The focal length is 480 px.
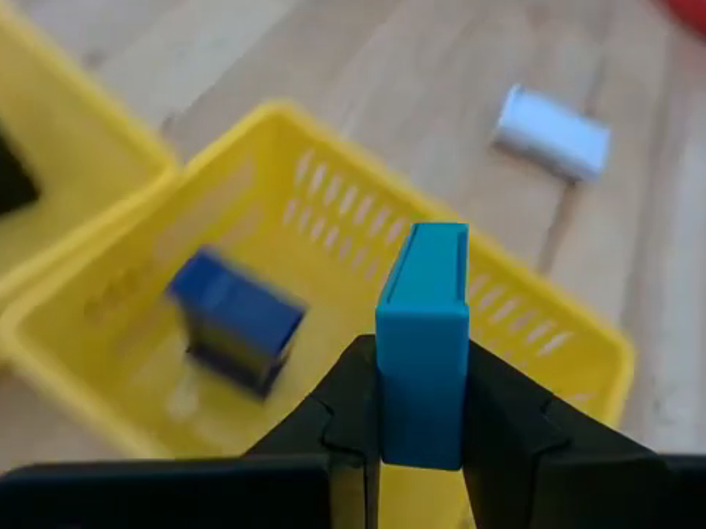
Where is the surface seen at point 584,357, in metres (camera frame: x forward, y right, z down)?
(0.162, 0.080, 0.032)

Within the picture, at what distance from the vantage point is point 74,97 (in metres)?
0.163

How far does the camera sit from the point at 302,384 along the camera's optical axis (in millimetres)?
184

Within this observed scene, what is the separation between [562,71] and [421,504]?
28.6 cm

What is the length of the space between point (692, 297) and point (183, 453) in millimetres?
262

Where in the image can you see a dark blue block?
(234, 318)

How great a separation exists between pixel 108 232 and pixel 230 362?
54mm

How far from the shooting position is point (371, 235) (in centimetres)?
18.5

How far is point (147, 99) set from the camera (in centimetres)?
22.9

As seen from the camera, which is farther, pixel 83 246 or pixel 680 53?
pixel 680 53

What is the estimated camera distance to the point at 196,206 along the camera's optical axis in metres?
0.165

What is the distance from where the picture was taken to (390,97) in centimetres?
26.7

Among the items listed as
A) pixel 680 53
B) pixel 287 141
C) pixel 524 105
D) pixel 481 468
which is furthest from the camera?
pixel 680 53

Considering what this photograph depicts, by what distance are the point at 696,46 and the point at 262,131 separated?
0.391 m

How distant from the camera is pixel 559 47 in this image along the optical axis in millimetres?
328

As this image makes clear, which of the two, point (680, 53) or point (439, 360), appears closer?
point (439, 360)

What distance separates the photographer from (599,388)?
152 millimetres

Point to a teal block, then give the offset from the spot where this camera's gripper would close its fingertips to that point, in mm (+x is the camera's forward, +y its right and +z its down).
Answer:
(424, 338), offset (-29, -1, -8)

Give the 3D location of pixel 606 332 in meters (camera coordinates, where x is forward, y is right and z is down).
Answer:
(0.157, 0.085, 0.023)
